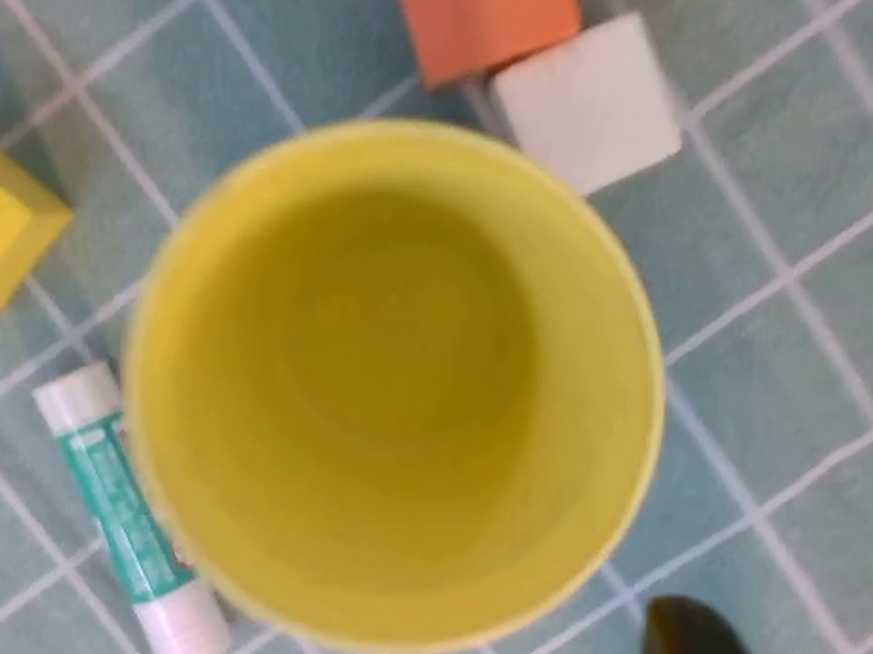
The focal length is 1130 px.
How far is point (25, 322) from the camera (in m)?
0.30
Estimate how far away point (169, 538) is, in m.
0.30
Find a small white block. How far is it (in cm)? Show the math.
Location: (584, 106)
Edge pixels: (561, 44), (623, 177)
Size in pixels = √((623 − 561)² + (177 − 44)²) = 147 px
Real size ≈ 3.3 cm
Depth = focal length × real size / size in pixels = 1130 × 3.3 / 147 = 25.4 cm
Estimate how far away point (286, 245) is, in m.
0.25
